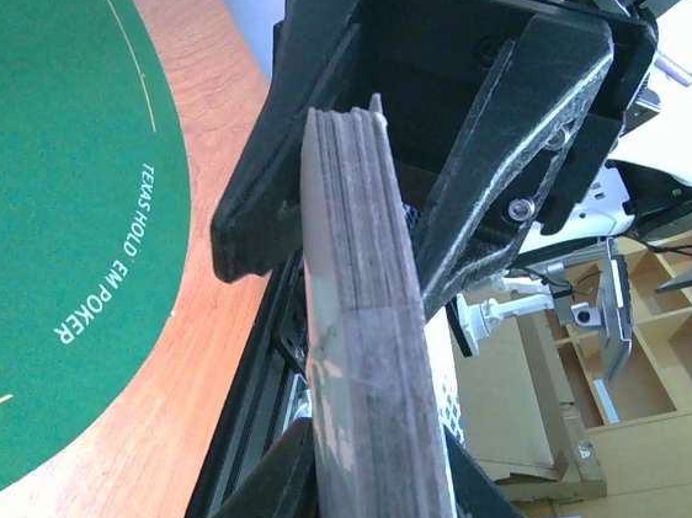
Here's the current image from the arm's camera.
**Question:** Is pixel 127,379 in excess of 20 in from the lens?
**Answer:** Nope.

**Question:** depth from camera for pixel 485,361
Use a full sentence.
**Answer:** Pixel 485,361 has a depth from the camera of 138.7 in.

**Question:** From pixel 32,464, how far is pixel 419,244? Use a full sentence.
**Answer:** The distance separating pixel 32,464 and pixel 419,244 is roughly 9.0 in.

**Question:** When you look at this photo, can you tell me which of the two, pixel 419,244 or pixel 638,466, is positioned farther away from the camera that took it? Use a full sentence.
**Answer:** Given pixel 419,244 and pixel 638,466, the farther one from the lens is pixel 638,466.

